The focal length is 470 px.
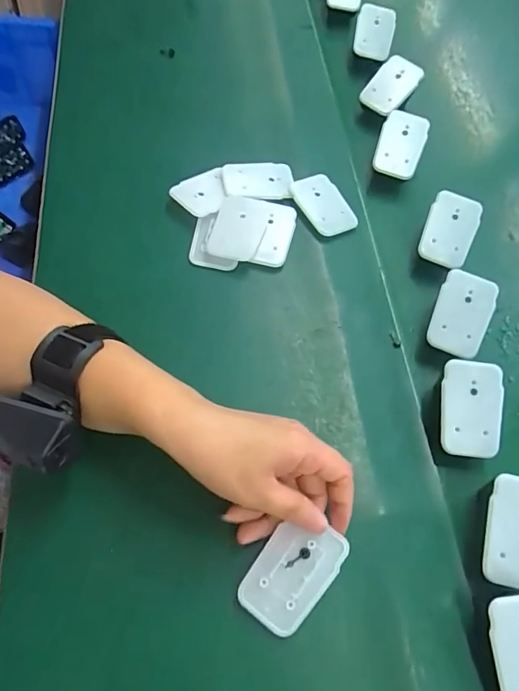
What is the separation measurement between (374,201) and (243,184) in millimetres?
136

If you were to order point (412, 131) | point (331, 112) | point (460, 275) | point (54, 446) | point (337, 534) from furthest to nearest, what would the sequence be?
point (331, 112), point (412, 131), point (460, 275), point (337, 534), point (54, 446)

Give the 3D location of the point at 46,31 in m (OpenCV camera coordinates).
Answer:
(-0.304, -0.449, 0.686)

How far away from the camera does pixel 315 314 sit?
15.58 inches

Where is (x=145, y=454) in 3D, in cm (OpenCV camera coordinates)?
(-7.5, 7.3, 31.9)

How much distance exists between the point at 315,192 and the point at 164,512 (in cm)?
30.5

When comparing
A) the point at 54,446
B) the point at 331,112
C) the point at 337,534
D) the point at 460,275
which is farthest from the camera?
the point at 331,112

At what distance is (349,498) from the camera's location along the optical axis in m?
0.299

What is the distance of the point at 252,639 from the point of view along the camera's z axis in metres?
0.296

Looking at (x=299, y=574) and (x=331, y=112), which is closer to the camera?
(x=299, y=574)

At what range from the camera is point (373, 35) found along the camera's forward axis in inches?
21.66

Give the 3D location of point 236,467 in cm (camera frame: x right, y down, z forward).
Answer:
(-1.3, 7.0, 27.1)

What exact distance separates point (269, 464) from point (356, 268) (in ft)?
0.692

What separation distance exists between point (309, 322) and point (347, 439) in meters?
0.102

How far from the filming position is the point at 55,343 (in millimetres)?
299

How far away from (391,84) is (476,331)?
291 millimetres

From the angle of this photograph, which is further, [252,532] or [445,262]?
[445,262]

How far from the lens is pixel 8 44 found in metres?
0.696

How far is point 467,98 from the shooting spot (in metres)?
0.555

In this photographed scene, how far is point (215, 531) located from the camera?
315mm

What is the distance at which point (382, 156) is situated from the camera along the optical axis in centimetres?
45.4

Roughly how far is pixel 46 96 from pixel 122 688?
80.9cm

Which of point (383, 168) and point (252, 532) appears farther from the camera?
point (383, 168)
